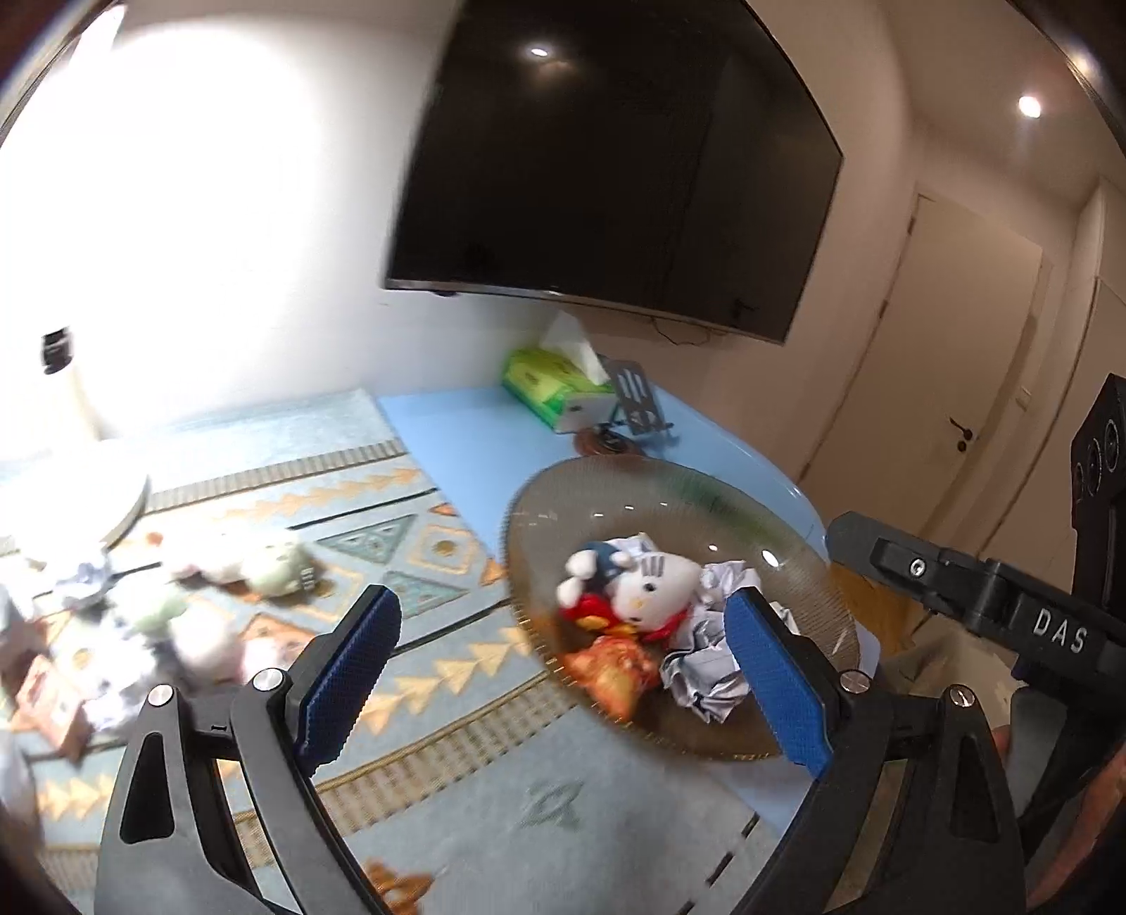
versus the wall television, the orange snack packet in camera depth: closer
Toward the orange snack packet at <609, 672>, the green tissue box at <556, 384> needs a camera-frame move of 0.031 metres right, 0.216 metres down and 0.304 metres back.
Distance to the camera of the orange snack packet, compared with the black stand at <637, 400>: closer.
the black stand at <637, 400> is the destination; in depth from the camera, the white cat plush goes farther
